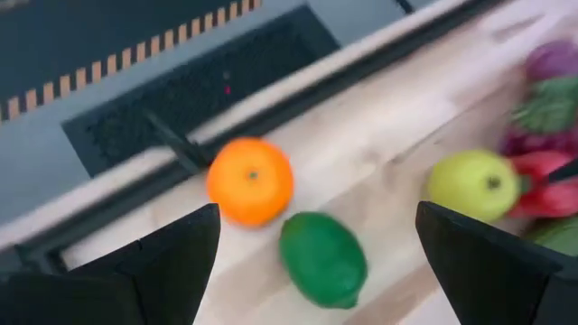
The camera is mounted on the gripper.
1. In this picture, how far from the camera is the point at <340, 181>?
approx. 31 centimeters
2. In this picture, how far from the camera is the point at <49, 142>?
approx. 109 centimeters
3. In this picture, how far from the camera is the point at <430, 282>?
approx. 29 centimeters
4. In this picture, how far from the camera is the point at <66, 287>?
approx. 4 centimeters
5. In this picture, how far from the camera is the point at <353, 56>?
approx. 33 centimeters
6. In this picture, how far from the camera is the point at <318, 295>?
approx. 23 centimeters
